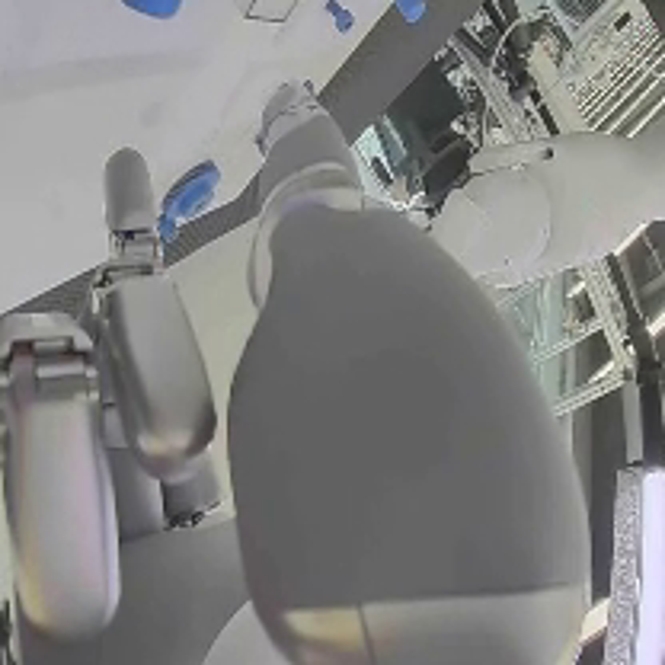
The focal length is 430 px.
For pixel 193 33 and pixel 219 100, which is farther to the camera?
pixel 219 100

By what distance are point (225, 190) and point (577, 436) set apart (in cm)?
278.5

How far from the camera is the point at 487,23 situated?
750 mm

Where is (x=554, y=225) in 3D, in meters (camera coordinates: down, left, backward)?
(-0.080, -0.229, -0.412)

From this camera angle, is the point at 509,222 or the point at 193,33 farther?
the point at 509,222

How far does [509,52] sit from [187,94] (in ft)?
2.464

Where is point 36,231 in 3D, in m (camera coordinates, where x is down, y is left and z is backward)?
(-0.050, 0.192, -0.233)

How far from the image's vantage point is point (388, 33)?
42.5 cm

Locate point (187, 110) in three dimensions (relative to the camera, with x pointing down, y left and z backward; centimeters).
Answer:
(-11.8, 9.4, -25.6)

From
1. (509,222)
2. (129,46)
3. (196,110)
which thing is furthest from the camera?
(509,222)

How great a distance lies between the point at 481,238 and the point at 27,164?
38.1 centimetres

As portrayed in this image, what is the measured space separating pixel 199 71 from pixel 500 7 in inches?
29.12

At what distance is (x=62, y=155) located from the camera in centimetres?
19.4

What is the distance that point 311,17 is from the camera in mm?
268

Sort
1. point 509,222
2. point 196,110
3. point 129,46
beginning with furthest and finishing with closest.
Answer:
point 509,222
point 196,110
point 129,46

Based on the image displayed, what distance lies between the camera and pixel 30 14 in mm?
113

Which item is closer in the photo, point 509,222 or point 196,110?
point 196,110

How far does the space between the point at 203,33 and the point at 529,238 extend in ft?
1.112

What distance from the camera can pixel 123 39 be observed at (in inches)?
6.35

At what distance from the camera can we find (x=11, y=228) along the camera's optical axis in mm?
208

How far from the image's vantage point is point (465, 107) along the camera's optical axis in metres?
1.674

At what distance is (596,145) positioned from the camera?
1.345ft

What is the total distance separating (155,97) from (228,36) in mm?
52
